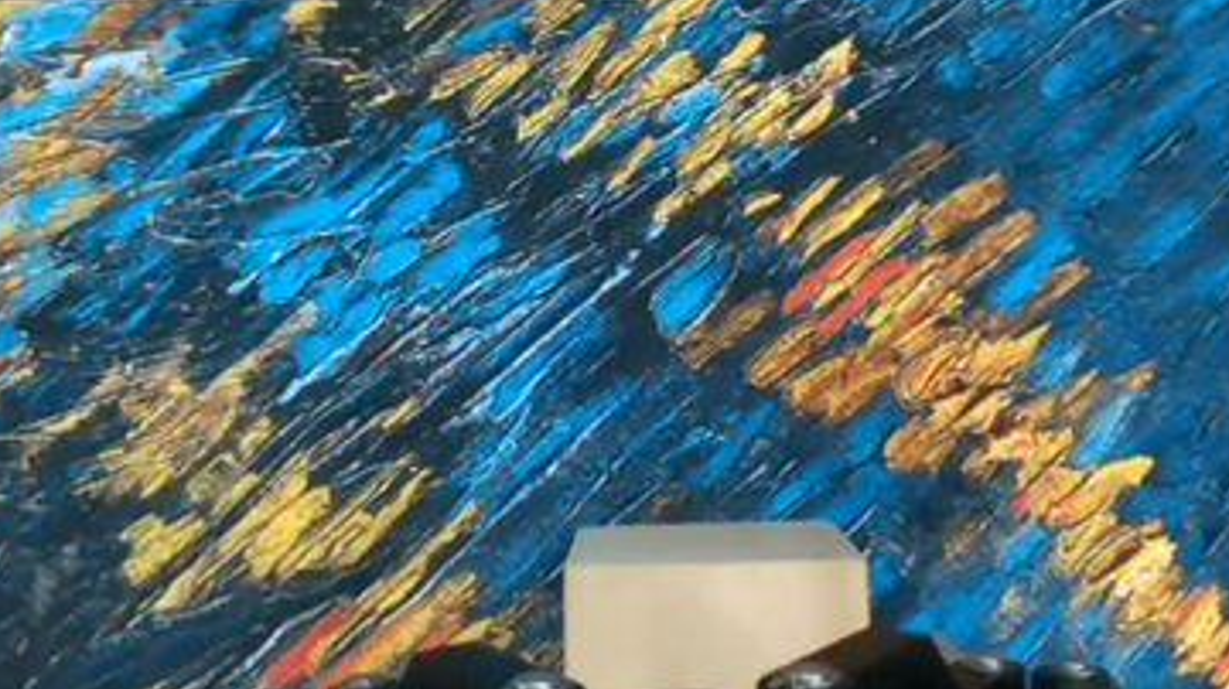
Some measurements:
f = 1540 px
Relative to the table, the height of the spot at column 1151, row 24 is 0.000 m.
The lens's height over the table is 0.361 m.
